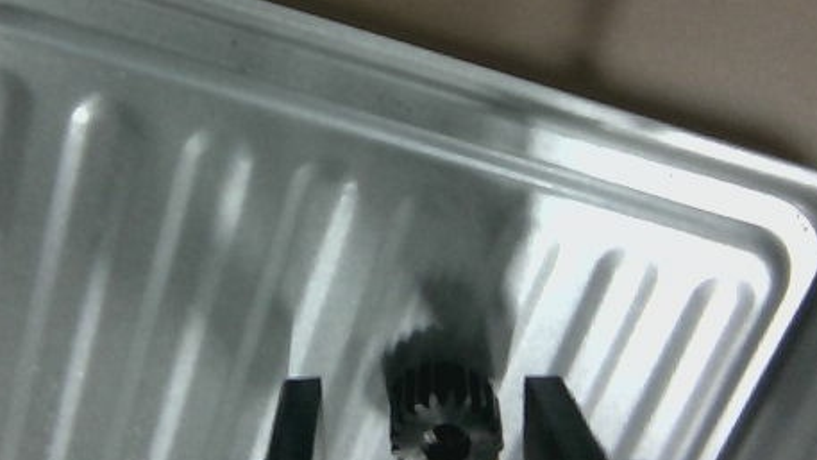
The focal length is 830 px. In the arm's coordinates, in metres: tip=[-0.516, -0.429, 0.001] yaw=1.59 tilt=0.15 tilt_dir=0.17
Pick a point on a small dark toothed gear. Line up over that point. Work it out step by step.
Small dark toothed gear: at (447, 441)
Where the gripper would land: (422, 428)
Error right in the picture ≈ 0.004 m
Error up in the picture ≈ 0.000 m
Picture right, in the arm's axes = (cos(yaw), sin(yaw)) = (cos(1.59), sin(1.59)) = (-0.019, 1.000)
Picture up, in the arm's axes = (-sin(yaw), cos(yaw)) = (-1.000, -0.019)
Move = error right × picture right + error up × picture up = 0.004 × (-0.019, 1.000) + 0.000 × (-1.000, -0.019) = (0.000, 0.004) m
New position = tip + move = (-0.516, -0.429) + (0.000, 0.004) = (-0.516, -0.425) m
Distance to move = √(0.000² + 0.004²) = 0.004 m
Lined up to begin with (within 0.02 m)? 0.004 < 0.02, so yes
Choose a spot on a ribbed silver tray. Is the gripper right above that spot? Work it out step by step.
Ribbed silver tray: at (104, 195)
Where the gripper would land: (422, 428)
Error right in the picture ≈ -0.057 m
Error up in the picture ≈ 0.048 m
Picture right, in the arm's axes = (cos(yaw), sin(yaw)) = (cos(1.59), sin(1.59)) = (-0.019, 1.000)
Picture up, in the arm's axes = (-sin(yaw), cos(yaw)) = (-1.000, -0.019)
Move = error right × picture right + error up × picture up = -0.057 × (-0.019, 1.000) + 0.048 × (-1.000, -0.019) = (-0.047, -0.058) m
New position = tip + move = (-0.516, -0.429) + (-0.047, -0.058) = (-0.563, -0.487) m
Distance to move = √((-0.047)² + (-0.058)²) = 0.075 m
Lined up (within 0.02 m)? 0.075 ≥ 0.02, so no
